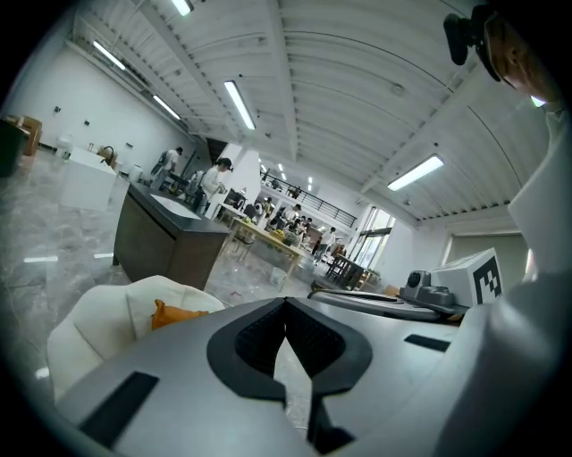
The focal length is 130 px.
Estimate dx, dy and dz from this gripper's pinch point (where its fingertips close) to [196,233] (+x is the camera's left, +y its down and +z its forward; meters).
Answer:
(0.503, -0.024, 0.571)

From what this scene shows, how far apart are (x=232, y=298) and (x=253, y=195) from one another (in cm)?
388.0

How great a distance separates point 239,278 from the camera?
1894mm

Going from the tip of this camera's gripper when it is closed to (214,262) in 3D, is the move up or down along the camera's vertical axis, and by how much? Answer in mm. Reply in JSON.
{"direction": "down", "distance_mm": 231}

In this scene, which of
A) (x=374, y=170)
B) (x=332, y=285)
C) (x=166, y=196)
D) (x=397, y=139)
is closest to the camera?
(x=166, y=196)

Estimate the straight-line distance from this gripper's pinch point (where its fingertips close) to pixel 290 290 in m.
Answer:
2.56

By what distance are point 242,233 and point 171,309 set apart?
2576 millimetres

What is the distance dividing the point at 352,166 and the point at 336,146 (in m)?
0.62

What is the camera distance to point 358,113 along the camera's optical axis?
1424mm

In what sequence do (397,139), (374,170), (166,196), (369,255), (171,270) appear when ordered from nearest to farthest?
(171,270) < (166,196) < (397,139) < (374,170) < (369,255)

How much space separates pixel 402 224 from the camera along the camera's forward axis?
347.1 cm

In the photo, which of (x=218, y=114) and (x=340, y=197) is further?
(x=340, y=197)

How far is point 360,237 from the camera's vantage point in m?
4.41

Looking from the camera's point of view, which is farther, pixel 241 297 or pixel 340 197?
pixel 340 197

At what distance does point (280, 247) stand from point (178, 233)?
169.4cm

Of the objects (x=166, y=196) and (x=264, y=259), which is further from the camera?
(x=264, y=259)

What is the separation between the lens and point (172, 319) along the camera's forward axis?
0.30 m

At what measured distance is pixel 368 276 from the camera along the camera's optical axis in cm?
340.8

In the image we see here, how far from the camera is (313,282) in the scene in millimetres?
3167

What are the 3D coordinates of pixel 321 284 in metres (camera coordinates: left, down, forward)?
(-0.867, 1.329, 2.994)

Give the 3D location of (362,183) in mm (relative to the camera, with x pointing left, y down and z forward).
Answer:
(-1959, -1128, 3040)

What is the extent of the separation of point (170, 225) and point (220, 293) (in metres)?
1.09

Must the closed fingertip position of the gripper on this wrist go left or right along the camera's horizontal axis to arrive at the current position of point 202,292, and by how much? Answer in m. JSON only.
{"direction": "left", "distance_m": 0.388}

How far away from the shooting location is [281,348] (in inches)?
39.78

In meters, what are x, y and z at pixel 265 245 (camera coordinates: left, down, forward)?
(0.496, 0.476, 3.561)

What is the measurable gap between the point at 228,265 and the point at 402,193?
3825 millimetres

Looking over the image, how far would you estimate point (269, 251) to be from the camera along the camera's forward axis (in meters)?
3.50
